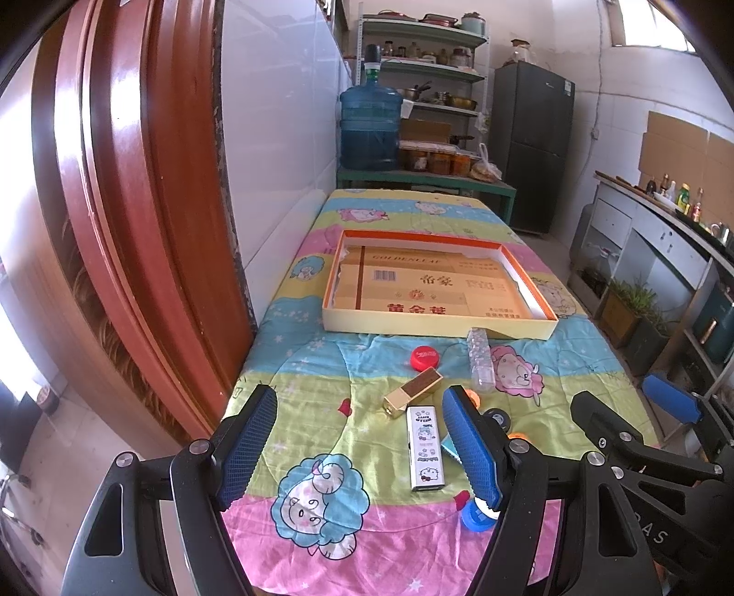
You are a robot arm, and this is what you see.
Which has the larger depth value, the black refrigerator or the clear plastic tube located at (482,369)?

The black refrigerator

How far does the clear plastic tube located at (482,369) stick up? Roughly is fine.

0.02 meters

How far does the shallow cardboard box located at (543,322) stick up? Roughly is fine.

0.03 meters

